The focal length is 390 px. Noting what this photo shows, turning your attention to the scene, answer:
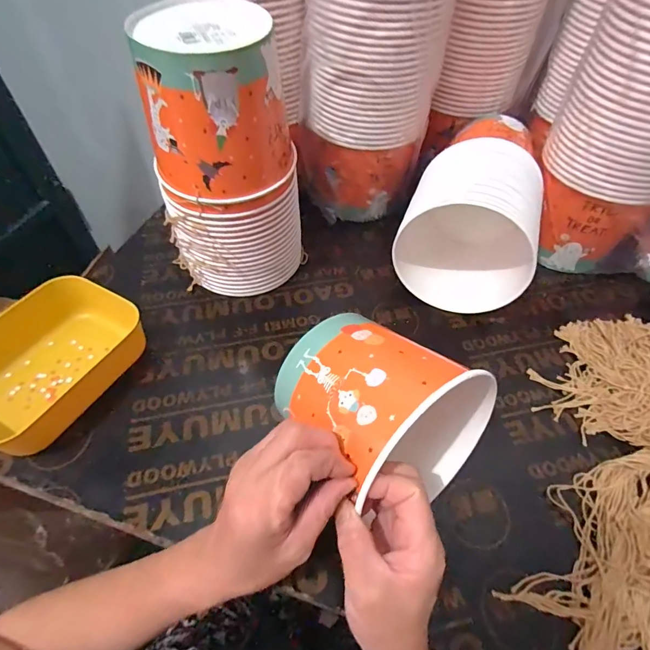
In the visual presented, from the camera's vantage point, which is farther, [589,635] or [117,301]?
[117,301]

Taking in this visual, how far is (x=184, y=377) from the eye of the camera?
465 millimetres

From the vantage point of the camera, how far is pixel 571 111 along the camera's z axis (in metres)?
0.47

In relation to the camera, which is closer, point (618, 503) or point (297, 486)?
point (297, 486)

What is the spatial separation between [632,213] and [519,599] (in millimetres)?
473

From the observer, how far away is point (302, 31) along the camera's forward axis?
0.48 m

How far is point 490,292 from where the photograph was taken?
1.616 feet

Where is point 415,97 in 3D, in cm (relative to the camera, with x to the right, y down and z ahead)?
(11.3, -28.4, 49.6)

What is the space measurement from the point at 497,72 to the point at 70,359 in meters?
0.69

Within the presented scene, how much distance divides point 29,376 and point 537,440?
22.79 inches

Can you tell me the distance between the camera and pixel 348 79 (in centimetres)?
48.8

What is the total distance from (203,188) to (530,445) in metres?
0.45

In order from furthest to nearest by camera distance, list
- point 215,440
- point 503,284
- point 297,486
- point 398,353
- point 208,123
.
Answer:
1. point 503,284
2. point 215,440
3. point 208,123
4. point 398,353
5. point 297,486

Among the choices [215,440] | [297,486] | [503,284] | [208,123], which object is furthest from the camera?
[503,284]

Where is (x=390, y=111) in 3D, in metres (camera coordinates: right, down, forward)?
(0.084, -0.271, 0.506)

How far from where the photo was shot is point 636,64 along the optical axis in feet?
1.27

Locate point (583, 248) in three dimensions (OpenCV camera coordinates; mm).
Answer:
(363, -107, 549)

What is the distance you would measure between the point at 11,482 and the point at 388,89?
1.955 feet

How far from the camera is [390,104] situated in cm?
50.0

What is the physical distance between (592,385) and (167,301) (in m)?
0.55

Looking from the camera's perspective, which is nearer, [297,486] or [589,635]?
[297,486]

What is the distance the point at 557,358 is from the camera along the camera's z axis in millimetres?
489

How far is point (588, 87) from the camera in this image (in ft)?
1.45
